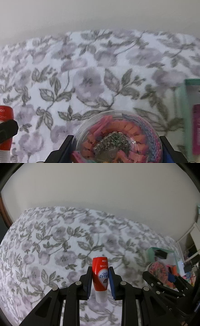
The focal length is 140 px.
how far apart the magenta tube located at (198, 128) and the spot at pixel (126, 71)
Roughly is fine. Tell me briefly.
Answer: Straight line: 16 cm.
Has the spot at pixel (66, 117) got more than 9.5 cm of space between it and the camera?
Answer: yes
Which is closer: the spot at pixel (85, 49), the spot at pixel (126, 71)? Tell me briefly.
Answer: Looks like the spot at pixel (126, 71).
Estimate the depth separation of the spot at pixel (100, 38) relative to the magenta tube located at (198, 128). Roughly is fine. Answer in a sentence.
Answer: The spot at pixel (100, 38) sits 20 cm further back.
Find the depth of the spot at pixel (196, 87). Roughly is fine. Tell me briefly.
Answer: Somewhere near 20 cm.
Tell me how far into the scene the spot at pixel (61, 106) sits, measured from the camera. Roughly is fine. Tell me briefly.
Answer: About 25 cm.
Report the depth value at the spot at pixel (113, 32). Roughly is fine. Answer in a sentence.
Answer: I'd say 36 cm.
